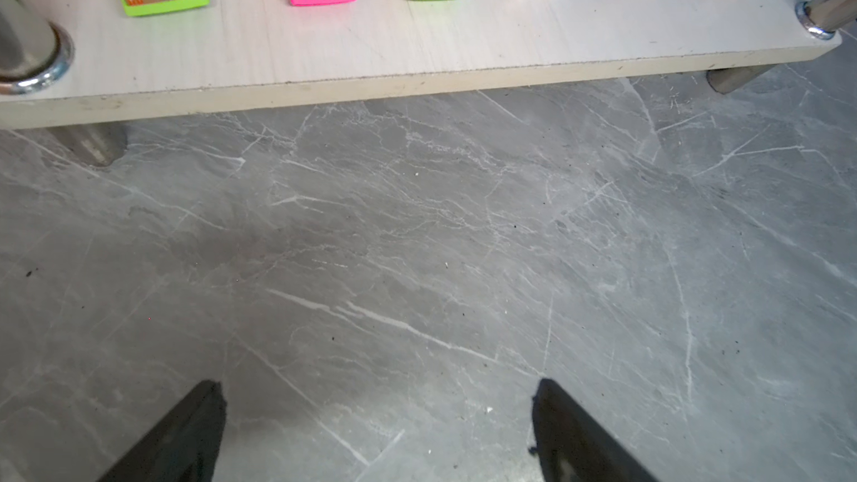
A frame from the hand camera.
How far do I shift left or right to line up with the chrome leg at (97, 144) in cm? Return JSON. Use signs: + is right.
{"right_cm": -13.0}

What's the remaining forward stroke to the chrome leg at (97, 144) in cm? Return JSON.
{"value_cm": 10.1}

in my own camera frame should I move up or down so I'm pointing straight at the chrome leg at (97, 144)
Return JSON.
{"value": "up"}

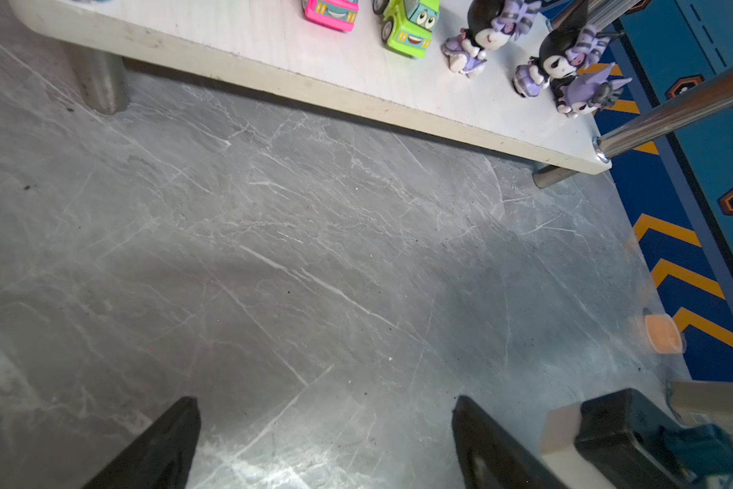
How far do I shift left or right to line up with the chrome leg at (97, 66) in cm? Return JSON. Positive means right.
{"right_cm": -10.9}

What's the remaining forward stroke to the chrome leg at (97, 66) in cm? Return JSON.
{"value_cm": 9.5}

in my own camera frame should I move up or down so I'm pointing straight at the chrome leg at (97, 66)
Return JSON.
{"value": "up"}

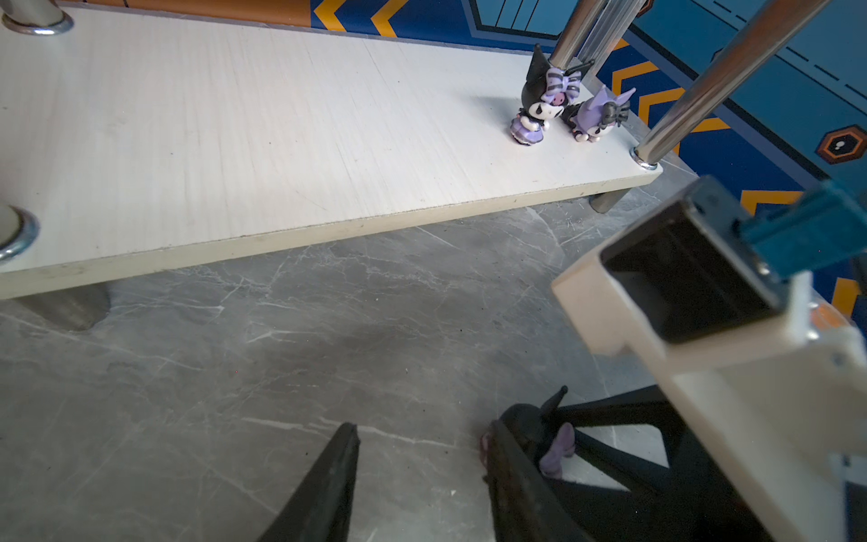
How far do I shift left or right to line up with the black-purple figurine at (549, 93) in cm? Return JSON. Positive means right.
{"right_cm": 9.2}

What's the remaining forward stroke to the black-purple figurine at (549, 93) in cm? Return JSON.
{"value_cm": 18.9}

in my own camera frame should I move up or down so I'm pointing straight at the black-purple figurine at (549, 93)
Return JSON.
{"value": "up"}

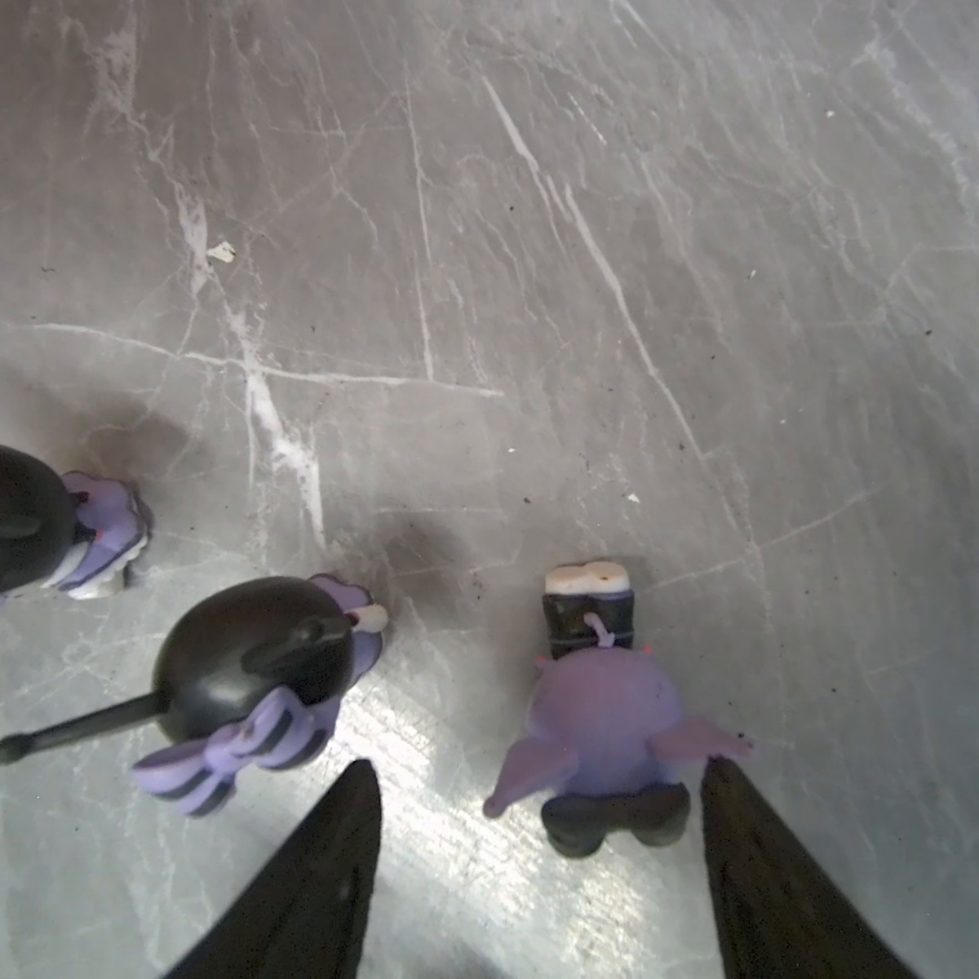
How far do I shift left or right to line up with the black-and-purple pointy-eared plastic figurine at (261, 661) in cm? Return JSON. Positive means right.
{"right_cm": -5.0}

What's the remaining forward stroke to the black-and-purple pointy-eared plastic figurine at (261, 661) in cm? Return JSON.
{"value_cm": 1.0}

in my own camera frame should I move up or down so I'm pointing straight at the black-and-purple pointy-eared plastic figurine at (261, 661)
Return JSON.
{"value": "up"}

